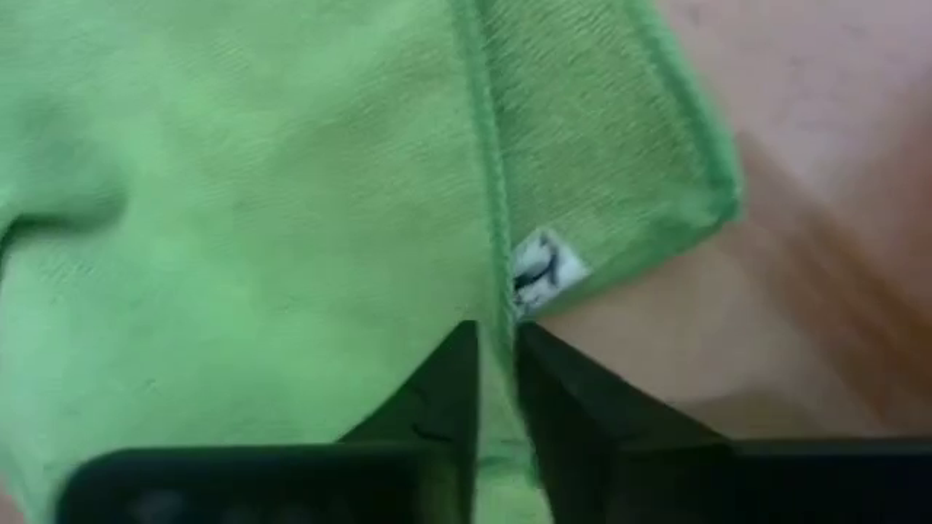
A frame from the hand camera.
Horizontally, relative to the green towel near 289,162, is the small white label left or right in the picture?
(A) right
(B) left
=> A
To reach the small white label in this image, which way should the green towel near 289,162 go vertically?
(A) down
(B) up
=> A
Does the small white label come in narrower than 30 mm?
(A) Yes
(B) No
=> A
